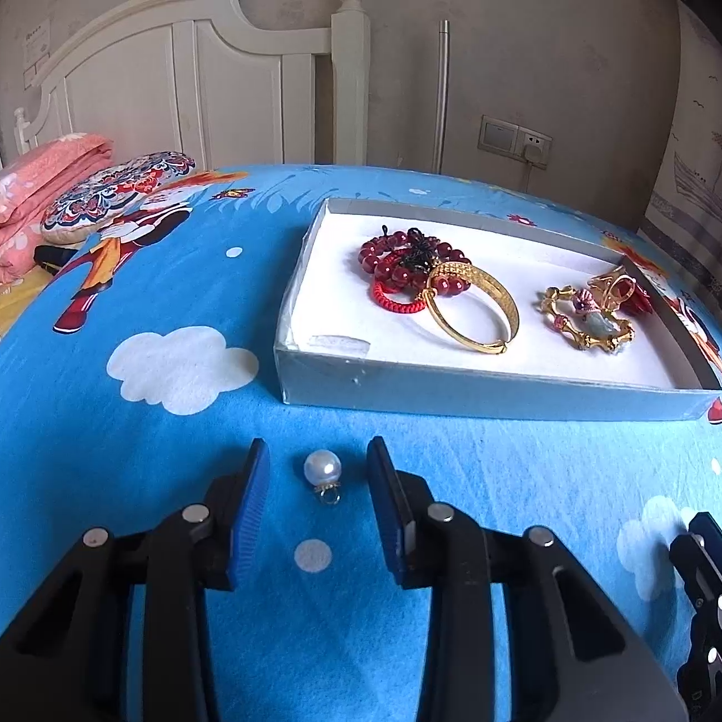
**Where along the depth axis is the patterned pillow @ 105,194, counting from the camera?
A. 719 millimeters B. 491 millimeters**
B.

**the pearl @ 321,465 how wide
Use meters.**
0.013 meters

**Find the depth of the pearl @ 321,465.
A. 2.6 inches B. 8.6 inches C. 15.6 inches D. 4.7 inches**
D.

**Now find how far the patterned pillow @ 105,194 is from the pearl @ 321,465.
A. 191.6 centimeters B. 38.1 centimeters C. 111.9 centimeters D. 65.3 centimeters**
D.

